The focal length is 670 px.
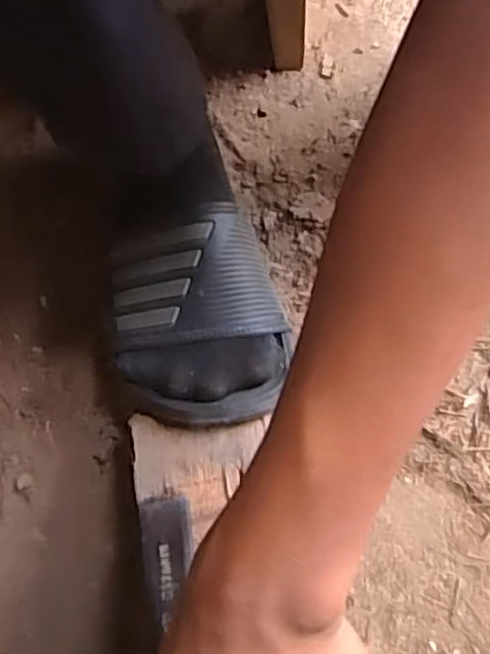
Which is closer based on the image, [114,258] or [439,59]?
[439,59]

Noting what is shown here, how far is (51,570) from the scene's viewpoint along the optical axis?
41.2 cm

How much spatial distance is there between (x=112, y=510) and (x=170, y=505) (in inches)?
3.32

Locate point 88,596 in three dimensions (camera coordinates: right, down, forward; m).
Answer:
(-0.091, 0.159, 0.405)

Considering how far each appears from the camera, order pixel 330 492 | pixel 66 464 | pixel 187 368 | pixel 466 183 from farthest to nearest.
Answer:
pixel 66 464
pixel 187 368
pixel 330 492
pixel 466 183

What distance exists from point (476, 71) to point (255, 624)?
17.9cm

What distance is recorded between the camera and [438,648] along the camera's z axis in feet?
1.239

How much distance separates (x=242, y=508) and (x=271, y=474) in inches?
0.64

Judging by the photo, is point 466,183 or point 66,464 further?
point 66,464

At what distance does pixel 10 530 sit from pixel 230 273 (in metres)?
0.209

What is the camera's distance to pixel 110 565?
410mm

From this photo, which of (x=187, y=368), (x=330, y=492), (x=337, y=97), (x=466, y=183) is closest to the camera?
(x=466, y=183)

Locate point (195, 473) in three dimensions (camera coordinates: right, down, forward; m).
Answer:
(-0.026, 0.078, 0.363)

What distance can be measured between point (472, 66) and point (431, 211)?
40mm

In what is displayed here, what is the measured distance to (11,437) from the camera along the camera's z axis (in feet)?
1.436

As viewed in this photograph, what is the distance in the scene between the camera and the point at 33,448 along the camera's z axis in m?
0.436

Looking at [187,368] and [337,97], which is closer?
[187,368]

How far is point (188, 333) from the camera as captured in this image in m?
0.379

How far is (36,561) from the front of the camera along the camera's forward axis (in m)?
0.415

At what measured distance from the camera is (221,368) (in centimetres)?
37.0

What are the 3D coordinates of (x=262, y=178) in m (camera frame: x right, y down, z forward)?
(0.014, -0.110, 0.489)

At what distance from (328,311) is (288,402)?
33 mm

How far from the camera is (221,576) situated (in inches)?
8.50
